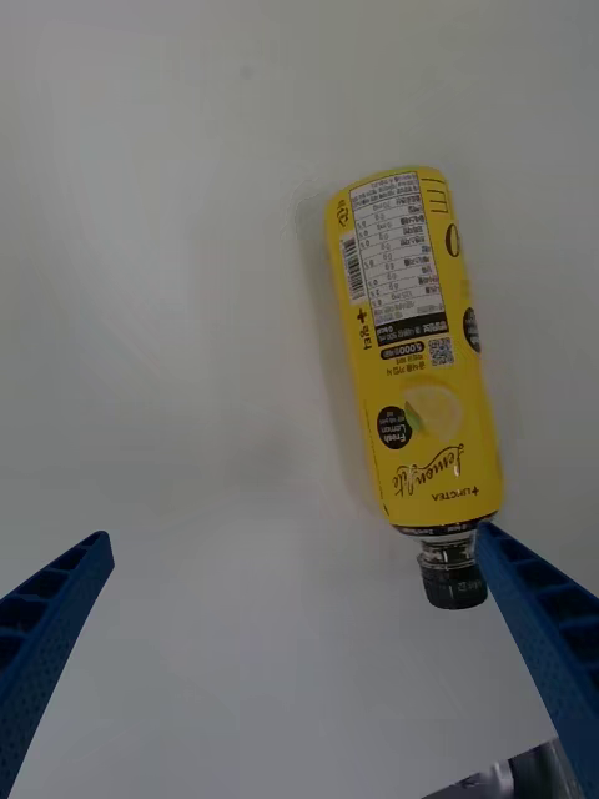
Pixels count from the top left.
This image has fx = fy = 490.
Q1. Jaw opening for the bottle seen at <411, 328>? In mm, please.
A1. 56mm

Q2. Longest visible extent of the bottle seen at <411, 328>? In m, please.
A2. 0.204m

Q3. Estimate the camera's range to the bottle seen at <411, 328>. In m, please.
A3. 0.215m

